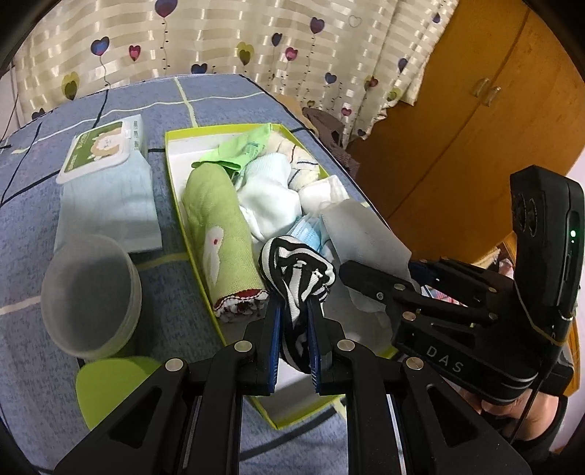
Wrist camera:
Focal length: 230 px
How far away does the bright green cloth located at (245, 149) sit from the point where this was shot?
About 18.1 cm.
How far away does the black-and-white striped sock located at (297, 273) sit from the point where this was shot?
About 11.8 cm.
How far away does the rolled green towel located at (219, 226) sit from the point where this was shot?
About 13.0 cm.
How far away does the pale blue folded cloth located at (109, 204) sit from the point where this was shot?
About 11.1 cm.
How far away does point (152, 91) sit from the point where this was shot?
About 30.4 cm.
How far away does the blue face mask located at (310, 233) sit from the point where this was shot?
About 16.0 cm.
